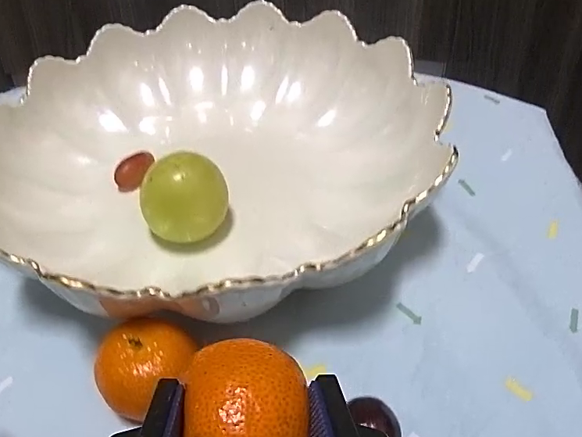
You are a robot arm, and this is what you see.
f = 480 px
Input: Left or right: which way does the blue cloth seen at (497, 331) travel to reach the green grape in this shot?
Output: left
Input: Given a maximum jaw aperture of 3 centimeters, is the green grape too wide to be grasped between the jaws? Yes or no?
Output: yes
Input: With the green grape as the reference, is the blue cloth seen at (497, 331) down or up on screen?
Output: down
